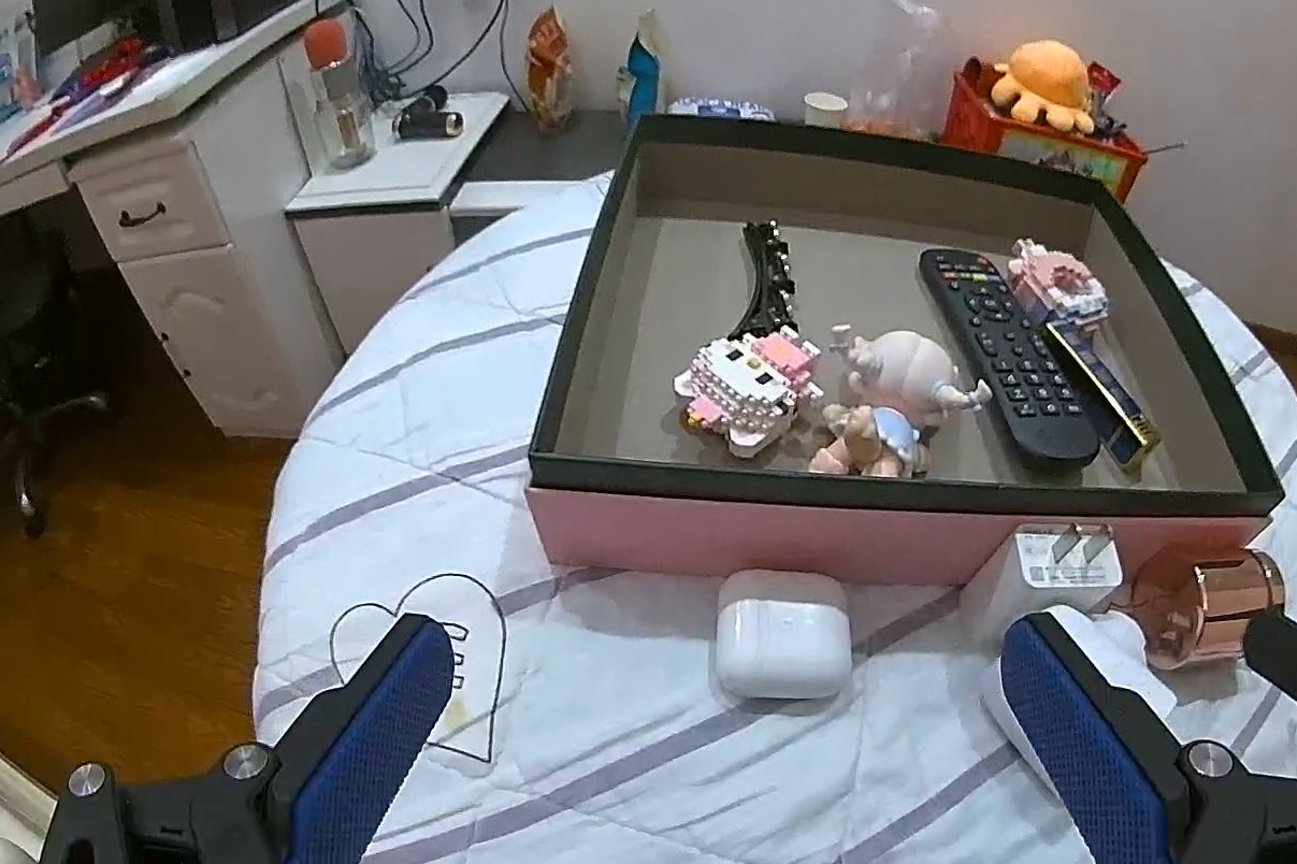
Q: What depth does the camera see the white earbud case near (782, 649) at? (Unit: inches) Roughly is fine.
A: about 8 in
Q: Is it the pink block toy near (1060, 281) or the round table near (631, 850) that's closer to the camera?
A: the round table
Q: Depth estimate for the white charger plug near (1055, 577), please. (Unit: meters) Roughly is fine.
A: about 0.18 m
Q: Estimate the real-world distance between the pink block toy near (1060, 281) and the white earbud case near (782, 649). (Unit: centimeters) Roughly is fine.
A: about 25 cm
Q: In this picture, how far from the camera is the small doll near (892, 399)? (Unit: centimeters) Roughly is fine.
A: about 24 cm
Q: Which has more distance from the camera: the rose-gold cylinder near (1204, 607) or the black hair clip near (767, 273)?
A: the black hair clip
